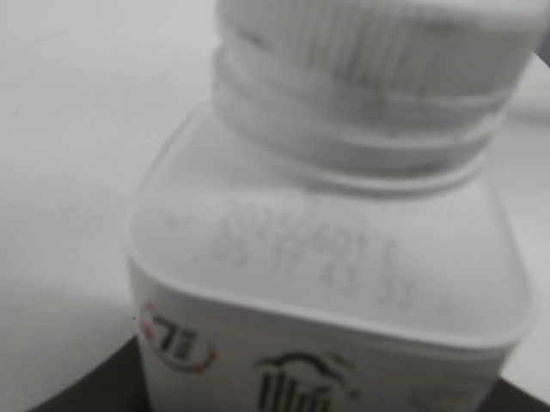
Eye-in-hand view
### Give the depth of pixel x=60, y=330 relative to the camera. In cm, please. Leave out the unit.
14.6

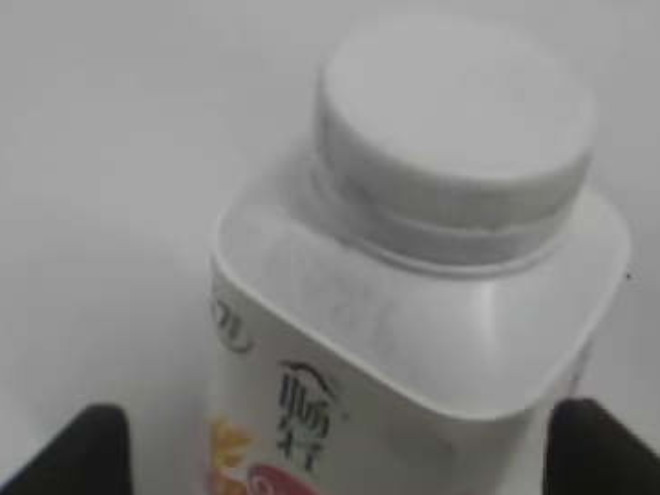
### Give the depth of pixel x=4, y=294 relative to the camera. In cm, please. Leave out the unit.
27.4

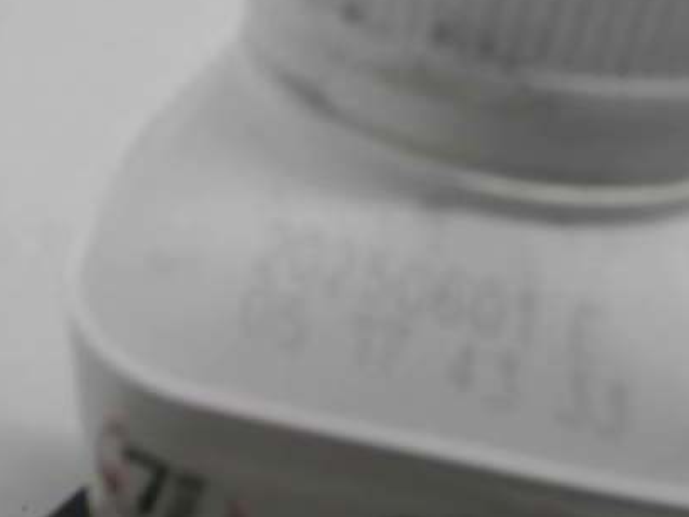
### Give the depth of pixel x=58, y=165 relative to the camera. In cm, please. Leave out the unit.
21.3

